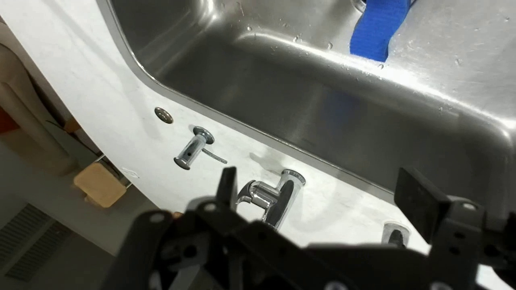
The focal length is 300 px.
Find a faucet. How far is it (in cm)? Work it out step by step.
Pixel: (273, 198)
Edges: (249, 181), (290, 206)
Size in pixels = √((290 − 249)² + (206 − 181)²) = 48 px
True size ≈ 8.7 cm
Depth = focal length × true size ÷ size in pixels = 300 × 8.7 ÷ 48 = 54.4 cm
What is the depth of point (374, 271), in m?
0.085
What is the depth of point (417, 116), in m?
0.566
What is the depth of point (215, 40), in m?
0.632
